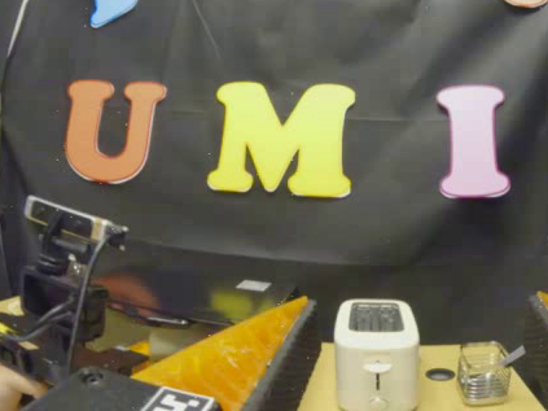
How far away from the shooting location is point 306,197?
3.359ft

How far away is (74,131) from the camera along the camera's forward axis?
41.08 inches

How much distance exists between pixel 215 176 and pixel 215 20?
1.599ft

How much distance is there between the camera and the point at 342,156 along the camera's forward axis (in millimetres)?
1001

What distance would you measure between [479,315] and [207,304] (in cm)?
67.9

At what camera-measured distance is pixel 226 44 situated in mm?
1054

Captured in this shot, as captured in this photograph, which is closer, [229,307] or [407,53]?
[229,307]

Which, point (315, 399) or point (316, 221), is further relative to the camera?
point (316, 221)

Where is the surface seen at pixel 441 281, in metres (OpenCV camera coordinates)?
(0.394, 0.224, 0.948)

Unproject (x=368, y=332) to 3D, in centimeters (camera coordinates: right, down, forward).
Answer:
(12.8, 21.9, 58.9)

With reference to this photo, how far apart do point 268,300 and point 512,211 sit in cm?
64.0

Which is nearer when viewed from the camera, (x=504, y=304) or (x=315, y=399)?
(x=315, y=399)

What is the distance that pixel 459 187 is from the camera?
92.4cm

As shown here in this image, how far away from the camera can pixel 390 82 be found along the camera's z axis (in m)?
0.970

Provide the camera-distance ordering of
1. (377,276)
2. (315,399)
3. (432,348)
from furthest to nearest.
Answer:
(377,276) > (432,348) > (315,399)

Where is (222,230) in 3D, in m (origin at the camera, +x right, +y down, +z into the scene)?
(-0.135, 0.073, 1.063)

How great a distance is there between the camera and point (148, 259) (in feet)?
3.501

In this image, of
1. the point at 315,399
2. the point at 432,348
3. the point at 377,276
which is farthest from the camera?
the point at 377,276

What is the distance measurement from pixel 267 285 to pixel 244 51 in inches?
27.01

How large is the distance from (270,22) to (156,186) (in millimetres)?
574

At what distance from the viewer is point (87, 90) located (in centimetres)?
104.2

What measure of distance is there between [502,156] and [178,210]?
83.2cm

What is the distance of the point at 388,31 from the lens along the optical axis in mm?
966
